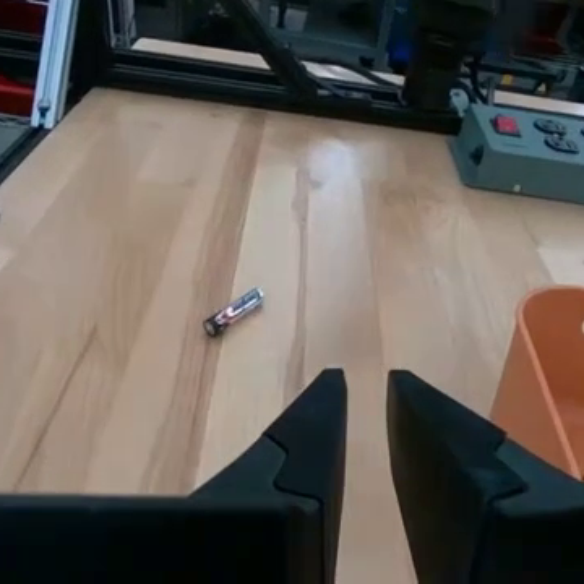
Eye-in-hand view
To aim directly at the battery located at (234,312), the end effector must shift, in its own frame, down.
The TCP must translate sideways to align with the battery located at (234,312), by 2.4 inches left.
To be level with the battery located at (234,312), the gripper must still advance 7.6 inches.
